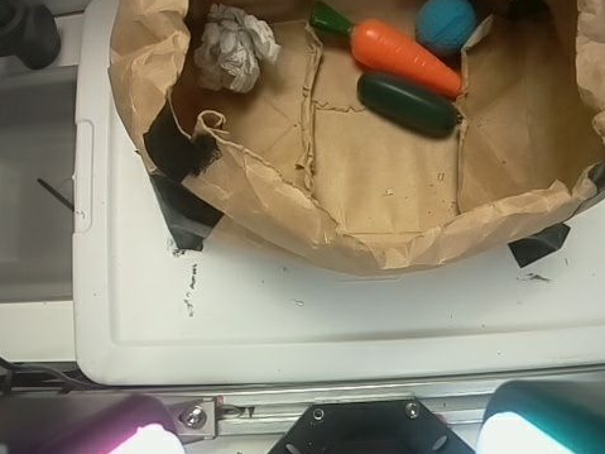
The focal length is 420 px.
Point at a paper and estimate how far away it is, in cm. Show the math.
Location: (235, 49)
Edge pixels: (222, 89), (251, 13)
Span in pixels = √((251 - 222)² + (89 - 13)²) = 81 px
Real span ≈ 5.1 cm
Distance = focal length · real span / span in pixels = 420 · 5.1 / 81 = 26.4 cm
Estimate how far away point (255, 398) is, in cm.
27.8
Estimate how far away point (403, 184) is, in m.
0.290
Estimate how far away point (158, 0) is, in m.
0.185
